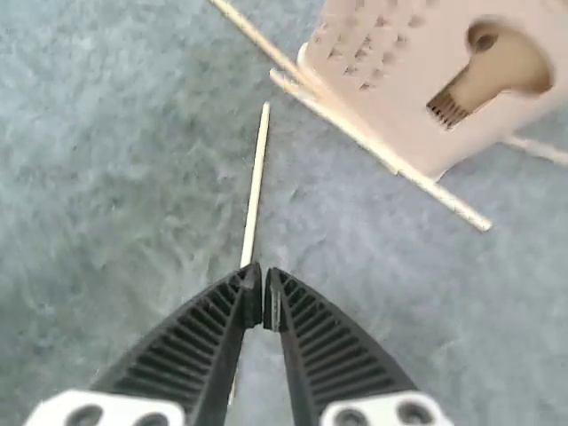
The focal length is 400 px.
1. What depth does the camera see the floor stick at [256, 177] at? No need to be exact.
27 cm
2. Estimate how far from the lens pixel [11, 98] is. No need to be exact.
24 cm
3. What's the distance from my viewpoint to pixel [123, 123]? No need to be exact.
25 cm
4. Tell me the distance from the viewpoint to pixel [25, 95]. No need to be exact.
24 cm
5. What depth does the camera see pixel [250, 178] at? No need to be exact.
26 cm
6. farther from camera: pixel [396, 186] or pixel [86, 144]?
pixel [396, 186]
